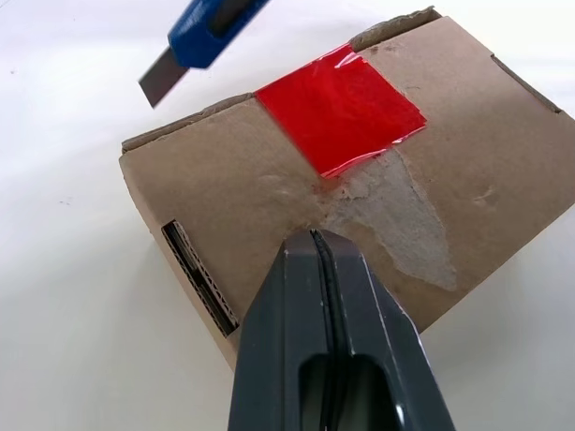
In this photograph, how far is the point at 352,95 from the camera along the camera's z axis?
0.13 m

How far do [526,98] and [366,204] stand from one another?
81mm

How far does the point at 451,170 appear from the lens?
118 mm

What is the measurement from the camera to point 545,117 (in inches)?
5.21

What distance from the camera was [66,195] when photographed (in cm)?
16.7

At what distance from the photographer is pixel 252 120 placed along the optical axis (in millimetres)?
119

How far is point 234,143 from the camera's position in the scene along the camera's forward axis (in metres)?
0.12

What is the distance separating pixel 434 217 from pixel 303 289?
0.201 ft

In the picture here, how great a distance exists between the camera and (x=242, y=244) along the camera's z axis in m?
0.10

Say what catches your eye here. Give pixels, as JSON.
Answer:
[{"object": "thin blue cutter", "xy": [211, 18]}]

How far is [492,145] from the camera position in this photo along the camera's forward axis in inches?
4.90

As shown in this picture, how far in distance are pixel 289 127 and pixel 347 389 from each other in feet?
0.27

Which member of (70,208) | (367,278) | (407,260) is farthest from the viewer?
(70,208)

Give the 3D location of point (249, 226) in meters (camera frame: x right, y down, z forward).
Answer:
(-0.010, 0.003, 0.103)

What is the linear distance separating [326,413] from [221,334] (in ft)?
0.13

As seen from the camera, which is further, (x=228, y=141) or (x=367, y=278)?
(x=228, y=141)

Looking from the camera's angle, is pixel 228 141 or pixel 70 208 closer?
pixel 228 141

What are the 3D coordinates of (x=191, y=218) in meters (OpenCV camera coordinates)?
(-0.026, 0.001, 0.102)
